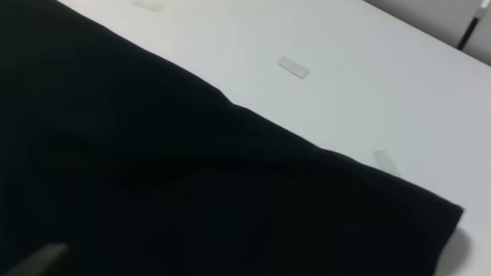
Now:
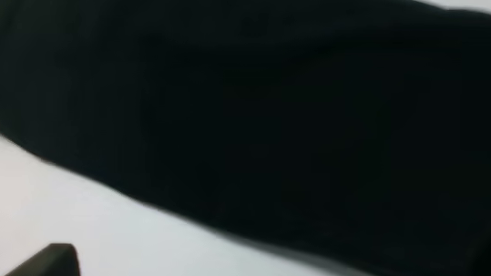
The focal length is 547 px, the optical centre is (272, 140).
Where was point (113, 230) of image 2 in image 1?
out of view
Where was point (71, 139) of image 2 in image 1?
out of view
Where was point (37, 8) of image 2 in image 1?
out of view
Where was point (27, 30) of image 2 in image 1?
out of view
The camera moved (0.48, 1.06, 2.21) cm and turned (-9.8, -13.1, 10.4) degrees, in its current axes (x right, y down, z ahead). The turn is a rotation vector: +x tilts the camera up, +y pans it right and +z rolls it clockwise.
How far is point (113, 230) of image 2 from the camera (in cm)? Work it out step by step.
Same point in image 1: out of view, so can't triangulate
Depth by eye ≈ 42.5 cm
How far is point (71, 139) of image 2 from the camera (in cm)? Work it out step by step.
Same point in image 1: out of view, so can't triangulate
Depth by eye ≈ 46.0 cm
